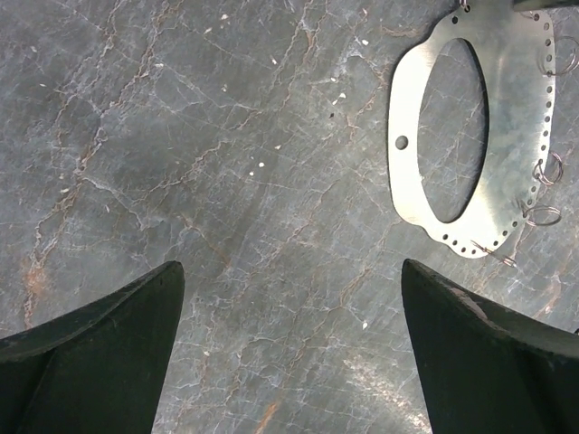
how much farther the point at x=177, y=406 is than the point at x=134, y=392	14.4cm
